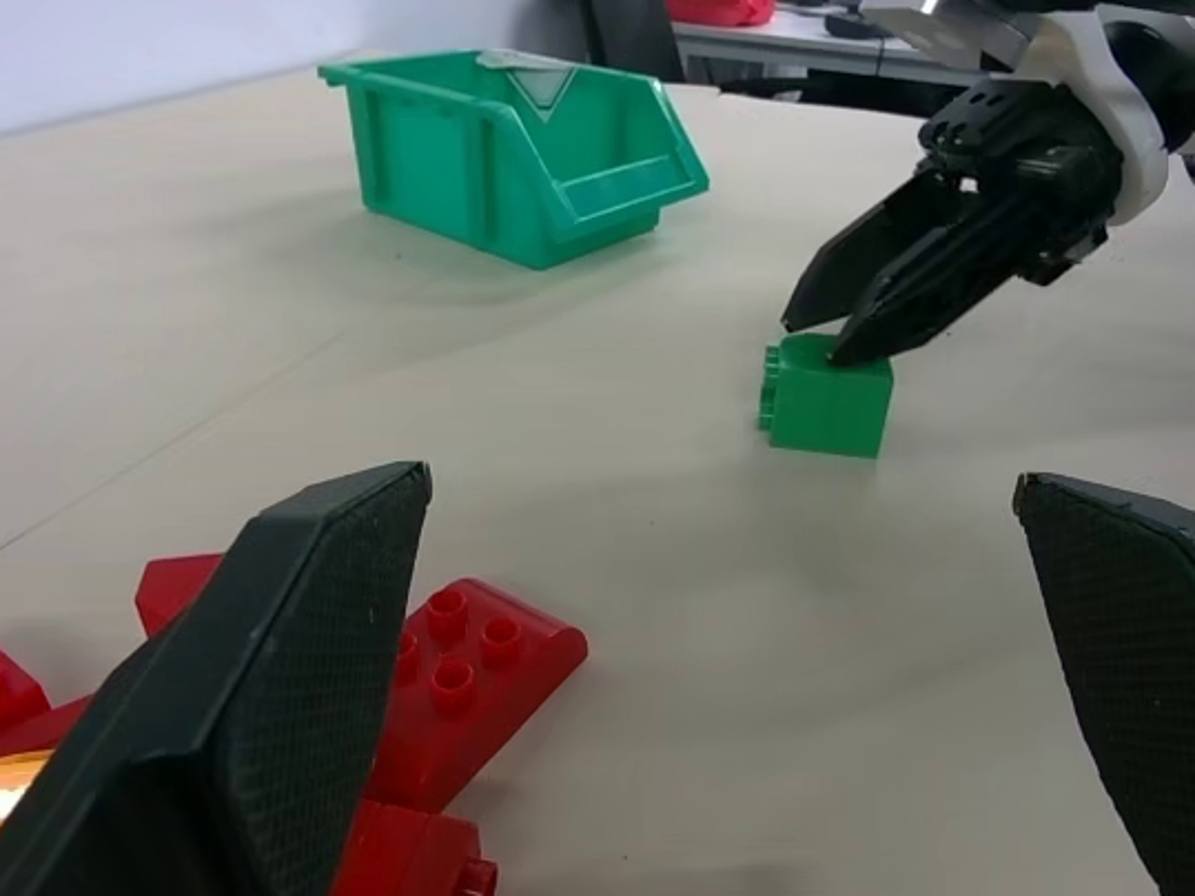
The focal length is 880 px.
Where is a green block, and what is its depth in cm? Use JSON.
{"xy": [823, 406], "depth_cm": 29.6}
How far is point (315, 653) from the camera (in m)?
0.069
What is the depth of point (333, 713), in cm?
7.2
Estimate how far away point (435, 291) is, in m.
0.417
